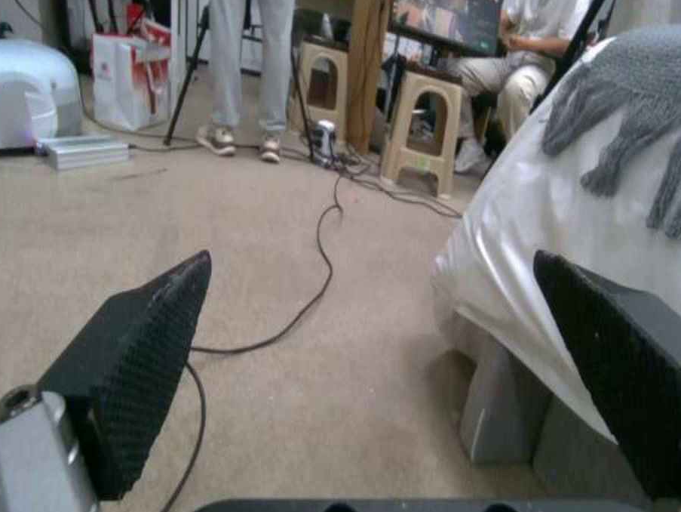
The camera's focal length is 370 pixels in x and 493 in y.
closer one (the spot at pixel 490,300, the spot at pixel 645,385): The spot at pixel 645,385
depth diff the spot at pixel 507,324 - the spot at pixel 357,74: -155.3 centimetres
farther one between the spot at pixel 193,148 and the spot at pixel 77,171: The spot at pixel 193,148
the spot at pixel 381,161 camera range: 182.8 centimetres
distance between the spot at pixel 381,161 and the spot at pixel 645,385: 179.2 centimetres
